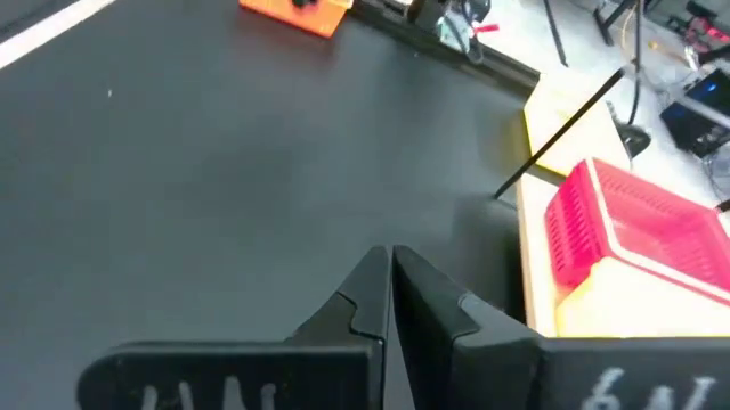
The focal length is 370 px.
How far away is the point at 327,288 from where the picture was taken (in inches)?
11.75

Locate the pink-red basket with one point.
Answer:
(639, 229)

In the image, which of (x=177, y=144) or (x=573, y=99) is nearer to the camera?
(x=177, y=144)

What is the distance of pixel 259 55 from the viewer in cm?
43.8

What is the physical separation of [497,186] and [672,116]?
3.418m

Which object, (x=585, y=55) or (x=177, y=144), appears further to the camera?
(x=585, y=55)

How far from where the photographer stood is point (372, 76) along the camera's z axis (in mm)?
493

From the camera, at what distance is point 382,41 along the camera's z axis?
556 millimetres

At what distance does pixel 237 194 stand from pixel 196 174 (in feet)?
0.126

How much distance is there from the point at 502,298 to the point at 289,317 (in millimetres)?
202

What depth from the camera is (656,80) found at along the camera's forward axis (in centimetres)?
315.4

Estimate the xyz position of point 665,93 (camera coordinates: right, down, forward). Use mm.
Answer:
(2573, -961, 3141)

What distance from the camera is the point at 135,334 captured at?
0.772 feet

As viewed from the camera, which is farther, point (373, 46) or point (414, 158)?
point (373, 46)

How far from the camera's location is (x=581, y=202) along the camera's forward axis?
0.323 m

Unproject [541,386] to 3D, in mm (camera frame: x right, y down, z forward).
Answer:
(17, 18, 36)

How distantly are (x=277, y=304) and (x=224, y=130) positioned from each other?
0.180 m

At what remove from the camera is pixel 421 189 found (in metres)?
0.400
